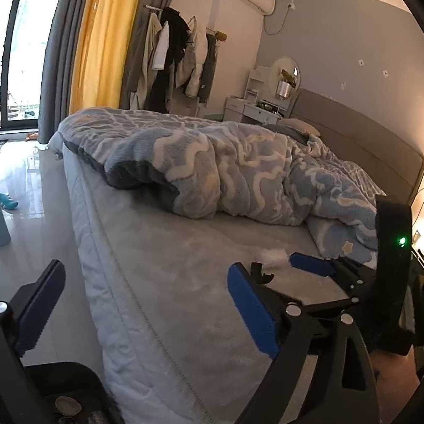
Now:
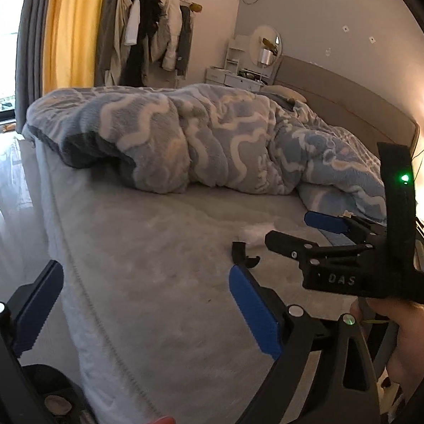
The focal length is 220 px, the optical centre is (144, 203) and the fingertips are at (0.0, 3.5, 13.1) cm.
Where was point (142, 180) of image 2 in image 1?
[180, 206]
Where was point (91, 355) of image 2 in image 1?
[133, 350]
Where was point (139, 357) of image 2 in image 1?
[182, 348]
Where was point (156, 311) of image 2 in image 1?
[195, 312]
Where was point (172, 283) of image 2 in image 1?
[206, 291]
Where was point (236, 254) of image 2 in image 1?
[254, 272]
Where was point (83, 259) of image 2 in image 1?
[131, 269]
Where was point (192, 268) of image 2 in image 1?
[221, 280]
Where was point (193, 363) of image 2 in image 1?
[224, 353]
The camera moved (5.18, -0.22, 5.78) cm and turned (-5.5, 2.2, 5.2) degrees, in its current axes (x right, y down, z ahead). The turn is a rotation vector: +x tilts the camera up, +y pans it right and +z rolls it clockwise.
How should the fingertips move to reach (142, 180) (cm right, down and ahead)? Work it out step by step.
In image 1: (180, 206)
Lens distortion: small
With the camera's turn undone = (180, 206) rotated by (5.5, -2.2, -5.2) degrees = (171, 182)
Shift in x = 171 - 142 = 29 px
Pixels from centre = 171 - 144 = 27 px
Depth = (focal length * move right - pixels from centre * move ahead) / shift = (220 * 5.18 - 27 * 5.78) / 29 = (1139.6 - 156.06) / 29 = 983.54 / 29 = 33.9 cm
Right of the camera = (x - centre x) * depth / focal length = (142 - 144) * 33.9 / 220 = -0.3 cm
Down from the camera = (y - centre y) * depth / focal length = (180 - 203) * 33.9 / 220 = -3.5 cm
Offset = (right, down, depth) - fingertips = (-0.3, -3.5, 33.9) - (0.0, 3.5, 13.1) = (-0.3, -7.0, 20.8) cm
Between the fingers? no
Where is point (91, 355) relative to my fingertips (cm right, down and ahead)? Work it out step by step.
In image 1: (133, 350)
Lens distortion: too large to triangulate
Depth by eye: about 19.9 cm
Right of the camera: about -6.0 cm
Down from the camera: about 17.3 cm
Offset = (right, down, depth) - fingertips = (-6.0, 17.3, 19.9) - (0.0, 3.5, 13.1) = (-6.0, 13.8, 6.8) cm
Between the fingers? no
